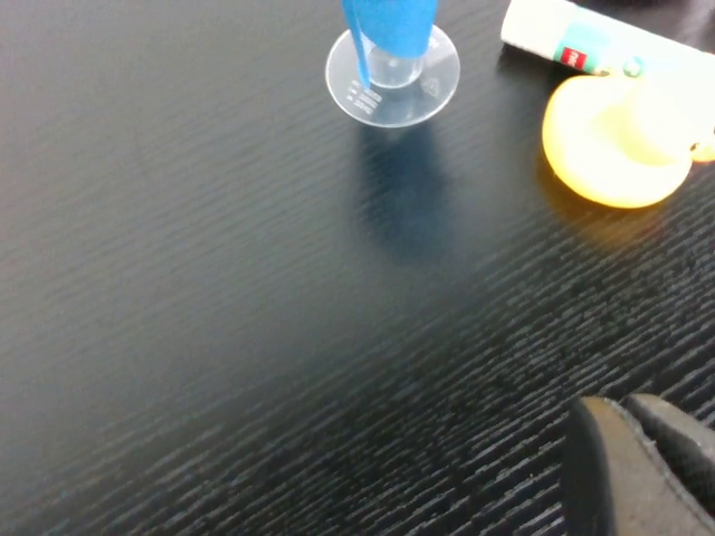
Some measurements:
What's the z-distance of point (203,63) from the camera in mm?
278 mm
Which object lies further away from the lens, point (383,460) or point (599,40)?
point (599,40)
Measure how far point (237,174) and point (383,460) are from each other. (in mm)
118 mm
Estimate, in the real 3D scene, the distance from point (599,40) to point (226,86). (in mm)
142 mm
How far off is point (226,86) from whoever took this picture in mm?
273 mm
